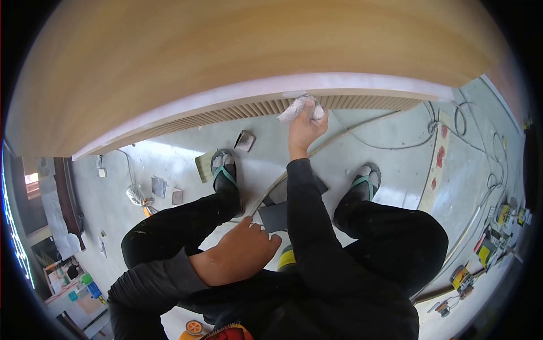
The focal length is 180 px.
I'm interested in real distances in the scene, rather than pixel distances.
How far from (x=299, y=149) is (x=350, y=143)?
0.963 ft

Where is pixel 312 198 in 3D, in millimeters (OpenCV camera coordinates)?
(92, 65, 374)

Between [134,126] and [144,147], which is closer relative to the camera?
[134,126]

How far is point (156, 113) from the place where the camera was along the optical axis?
374mm

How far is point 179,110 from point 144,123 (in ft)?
0.479

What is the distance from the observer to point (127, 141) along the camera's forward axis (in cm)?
73.0

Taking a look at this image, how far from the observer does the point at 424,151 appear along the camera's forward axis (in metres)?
0.522

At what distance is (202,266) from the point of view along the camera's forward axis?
0.675 feet

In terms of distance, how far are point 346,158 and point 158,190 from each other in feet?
2.876

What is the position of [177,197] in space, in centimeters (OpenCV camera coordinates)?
(-42.5, 12.9, 71.4)

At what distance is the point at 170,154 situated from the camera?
2.348 ft

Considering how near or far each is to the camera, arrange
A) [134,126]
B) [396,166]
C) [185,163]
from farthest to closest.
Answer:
1. [185,163]
2. [396,166]
3. [134,126]

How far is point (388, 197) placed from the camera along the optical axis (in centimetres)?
58.3

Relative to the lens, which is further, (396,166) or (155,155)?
(155,155)

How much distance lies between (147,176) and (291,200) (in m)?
0.792

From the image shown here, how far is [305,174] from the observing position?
0.387m

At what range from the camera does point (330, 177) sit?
617 mm

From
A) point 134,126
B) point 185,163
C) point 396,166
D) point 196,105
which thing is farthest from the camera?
point 185,163

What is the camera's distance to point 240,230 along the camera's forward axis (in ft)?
0.899

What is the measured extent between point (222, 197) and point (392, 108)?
71.5 centimetres

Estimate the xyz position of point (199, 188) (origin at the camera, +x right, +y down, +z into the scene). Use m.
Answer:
(-0.306, 0.085, 0.711)

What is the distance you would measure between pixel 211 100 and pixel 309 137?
0.236 meters
